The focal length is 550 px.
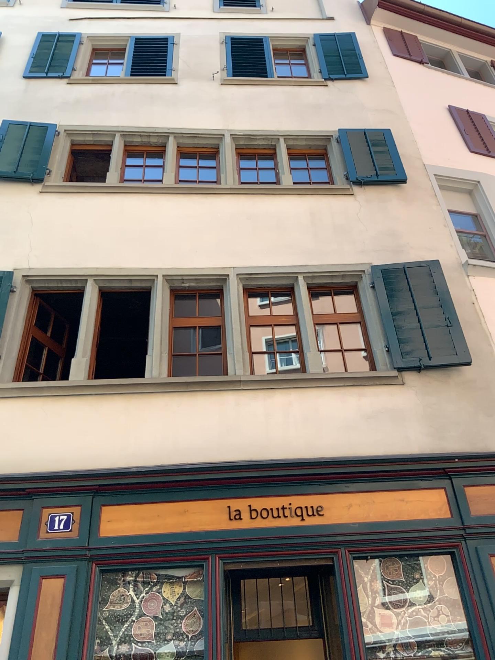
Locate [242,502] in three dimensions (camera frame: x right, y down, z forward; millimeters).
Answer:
(-52, 1463, 4629)

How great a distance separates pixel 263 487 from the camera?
15.4 feet

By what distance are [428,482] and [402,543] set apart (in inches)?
22.3

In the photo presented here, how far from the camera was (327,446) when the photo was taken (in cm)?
491

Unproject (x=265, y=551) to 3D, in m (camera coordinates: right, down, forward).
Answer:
(0.14, 1.80, 4.45)

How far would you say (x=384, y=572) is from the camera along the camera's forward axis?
442cm

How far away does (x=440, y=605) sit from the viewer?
4.31 m

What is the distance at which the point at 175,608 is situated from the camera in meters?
4.32

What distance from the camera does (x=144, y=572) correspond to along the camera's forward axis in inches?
175

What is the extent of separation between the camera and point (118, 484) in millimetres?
4633

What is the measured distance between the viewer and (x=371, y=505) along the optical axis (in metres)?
4.64

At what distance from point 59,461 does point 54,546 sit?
0.70 meters

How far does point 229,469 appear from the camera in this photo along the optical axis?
471 centimetres

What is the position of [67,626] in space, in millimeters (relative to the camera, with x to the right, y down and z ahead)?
(-1349, 2216, 4102)

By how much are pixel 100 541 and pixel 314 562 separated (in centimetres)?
173
